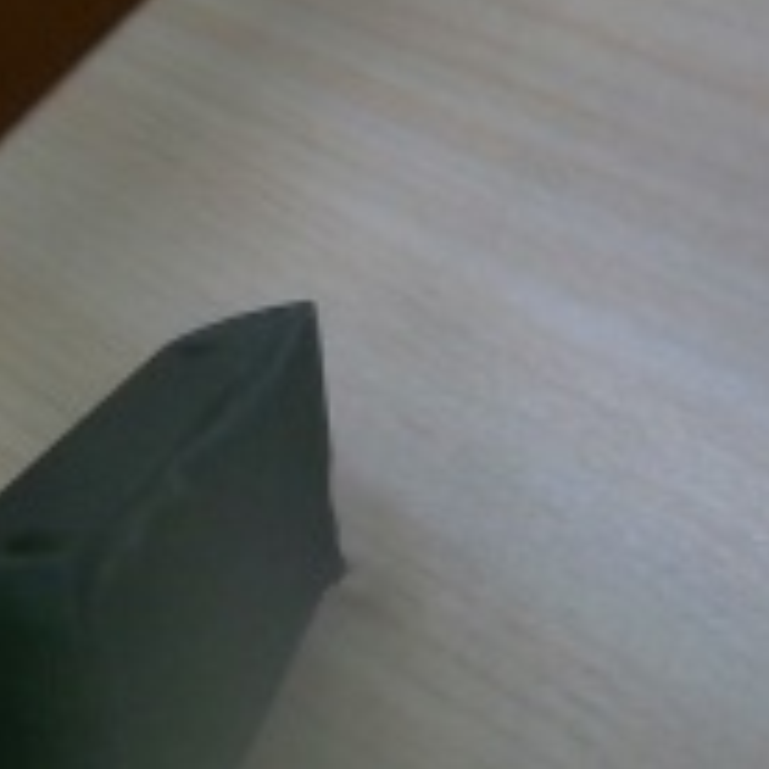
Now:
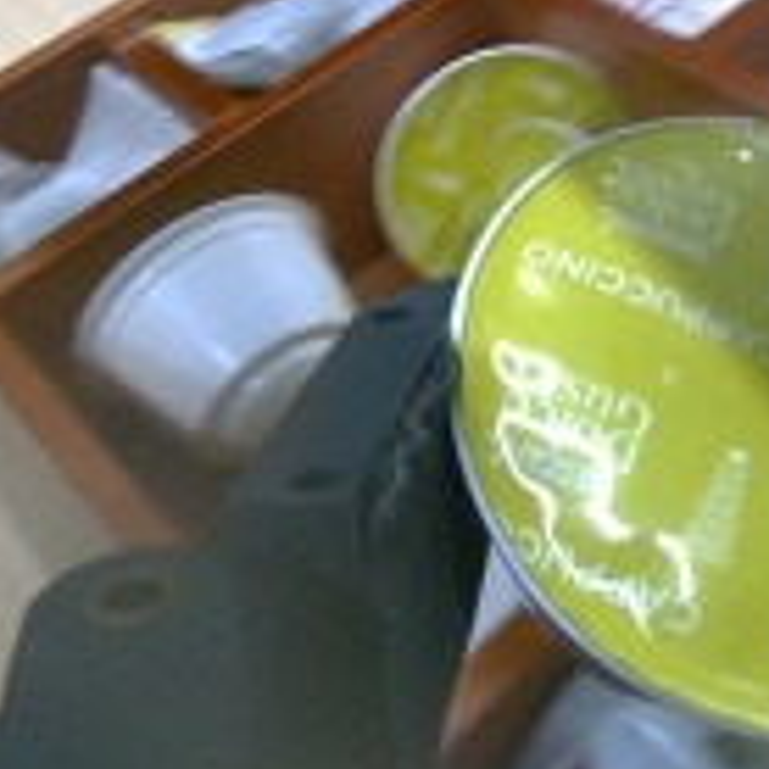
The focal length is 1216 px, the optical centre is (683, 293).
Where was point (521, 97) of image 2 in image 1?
out of view
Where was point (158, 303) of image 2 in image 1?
out of view
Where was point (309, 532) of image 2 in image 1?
on the gripper
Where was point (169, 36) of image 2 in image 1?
out of view
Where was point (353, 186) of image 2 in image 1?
out of view
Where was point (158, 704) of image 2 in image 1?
on the gripper
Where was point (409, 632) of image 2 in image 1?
on the gripper
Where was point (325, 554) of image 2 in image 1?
on the gripper
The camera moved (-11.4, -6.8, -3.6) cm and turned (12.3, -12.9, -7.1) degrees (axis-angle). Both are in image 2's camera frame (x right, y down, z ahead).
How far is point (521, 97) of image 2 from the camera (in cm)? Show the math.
In image 1: out of view, so can't triangulate
Estimated depth ~ 24.3 cm
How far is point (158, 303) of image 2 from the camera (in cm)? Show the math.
In image 1: out of view, so can't triangulate
Estimated depth ~ 21.7 cm
